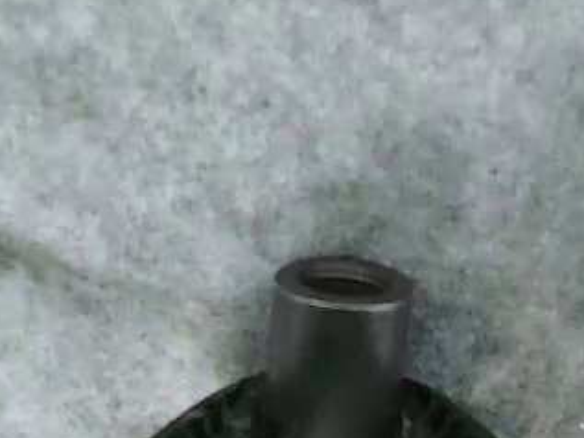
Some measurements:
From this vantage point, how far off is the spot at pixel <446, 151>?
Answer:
approximately 11.5cm
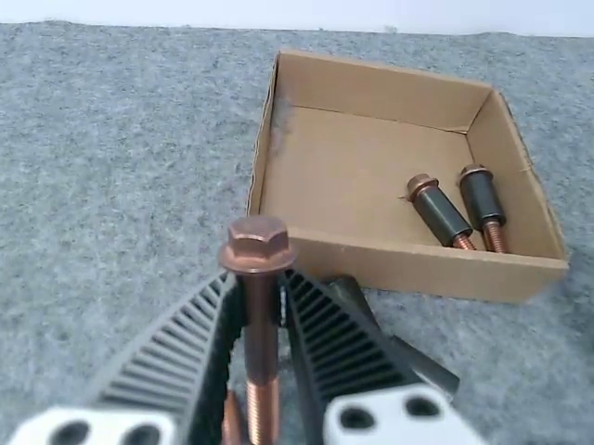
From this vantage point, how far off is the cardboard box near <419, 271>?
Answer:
approximately 22.0cm
